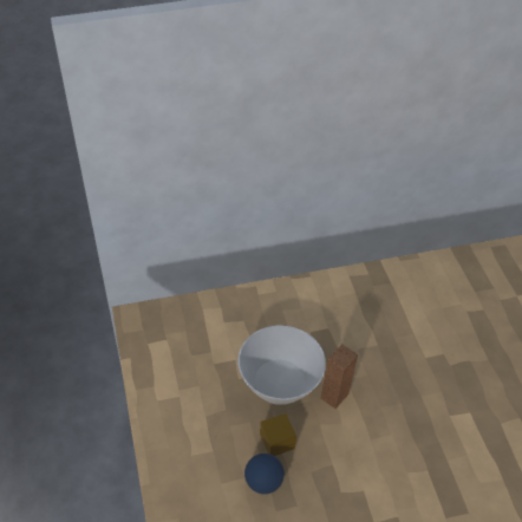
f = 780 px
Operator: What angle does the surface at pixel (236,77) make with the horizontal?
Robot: 90 deg.
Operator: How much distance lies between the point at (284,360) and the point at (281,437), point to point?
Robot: 152 mm.
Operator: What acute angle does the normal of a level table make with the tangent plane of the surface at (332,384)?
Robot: 0 deg.
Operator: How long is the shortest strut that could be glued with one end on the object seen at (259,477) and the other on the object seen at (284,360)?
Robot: 76 mm.
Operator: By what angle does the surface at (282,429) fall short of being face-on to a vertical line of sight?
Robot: 0 deg.
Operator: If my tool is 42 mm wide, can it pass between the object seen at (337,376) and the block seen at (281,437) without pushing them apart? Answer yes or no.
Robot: Yes.
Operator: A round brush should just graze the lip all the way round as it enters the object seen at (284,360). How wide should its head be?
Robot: 123 mm.
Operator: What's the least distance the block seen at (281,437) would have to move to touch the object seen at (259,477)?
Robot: 11 mm.
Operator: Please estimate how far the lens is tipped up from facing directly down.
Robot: 40 deg.
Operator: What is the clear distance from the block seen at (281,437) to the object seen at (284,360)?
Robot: 16 mm.
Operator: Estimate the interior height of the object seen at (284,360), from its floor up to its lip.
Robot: 55 mm.
